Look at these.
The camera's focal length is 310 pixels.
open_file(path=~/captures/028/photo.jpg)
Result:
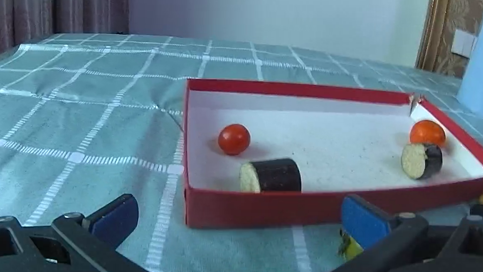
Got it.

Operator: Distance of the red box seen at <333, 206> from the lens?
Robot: 7.8 inches
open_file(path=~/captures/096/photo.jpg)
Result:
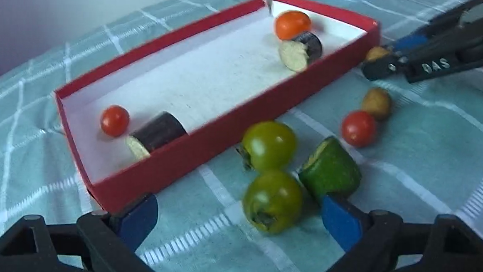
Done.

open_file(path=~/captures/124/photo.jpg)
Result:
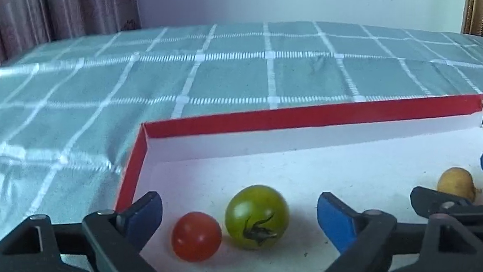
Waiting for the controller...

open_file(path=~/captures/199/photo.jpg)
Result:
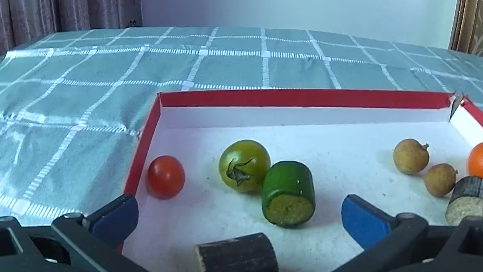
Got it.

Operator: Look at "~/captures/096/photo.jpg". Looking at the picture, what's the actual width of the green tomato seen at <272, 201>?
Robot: 1.3 inches
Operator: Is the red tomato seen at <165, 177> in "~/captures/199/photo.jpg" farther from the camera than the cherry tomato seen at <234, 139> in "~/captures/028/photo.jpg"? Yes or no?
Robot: no
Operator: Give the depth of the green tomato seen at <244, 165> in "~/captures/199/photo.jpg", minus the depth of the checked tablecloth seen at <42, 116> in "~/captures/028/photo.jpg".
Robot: -3.8 inches
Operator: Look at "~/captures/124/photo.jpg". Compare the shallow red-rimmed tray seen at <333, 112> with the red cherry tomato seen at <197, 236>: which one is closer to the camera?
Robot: the red cherry tomato
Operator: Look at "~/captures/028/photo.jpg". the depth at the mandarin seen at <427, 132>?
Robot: 12.1 inches
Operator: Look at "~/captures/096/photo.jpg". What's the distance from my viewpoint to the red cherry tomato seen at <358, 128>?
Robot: 7.9 inches
